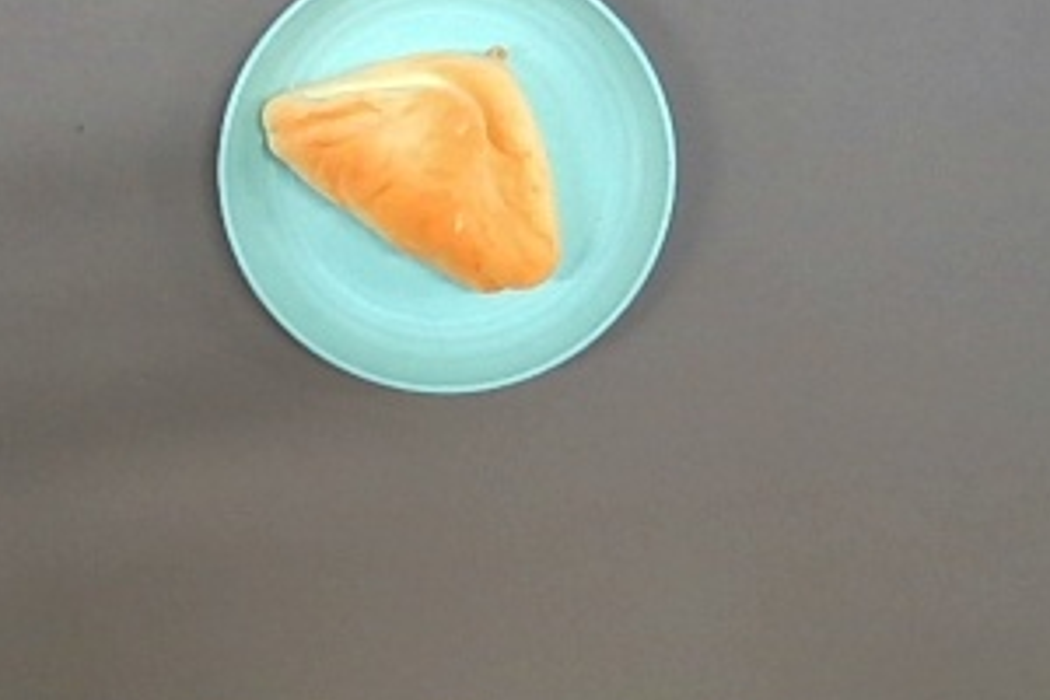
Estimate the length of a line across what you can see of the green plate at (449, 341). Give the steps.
Actual size: about 20.0 cm
Edges: (218, 168), (673, 168)
Size in the image = 673 - 218 = 455 px
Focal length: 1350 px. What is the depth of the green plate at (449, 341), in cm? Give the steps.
Distance = focal length * actual size / size in the image = 1350 * 20.0 / 455 = 59.3 cm
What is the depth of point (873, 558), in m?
0.672
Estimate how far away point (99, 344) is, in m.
0.634
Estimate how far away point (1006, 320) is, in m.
0.636
